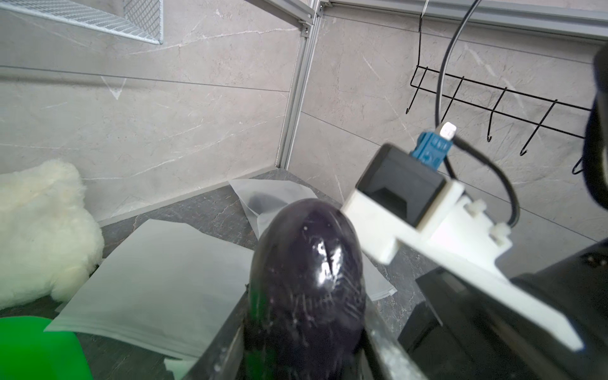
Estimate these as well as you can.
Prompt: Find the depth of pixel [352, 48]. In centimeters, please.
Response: 56.9 cm

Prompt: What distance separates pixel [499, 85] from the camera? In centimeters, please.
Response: 43.0 cm

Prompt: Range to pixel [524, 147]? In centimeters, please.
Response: 41.7 cm

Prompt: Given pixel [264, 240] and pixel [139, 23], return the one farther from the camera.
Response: pixel [139, 23]

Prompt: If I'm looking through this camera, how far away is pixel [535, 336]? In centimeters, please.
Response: 7.4 cm

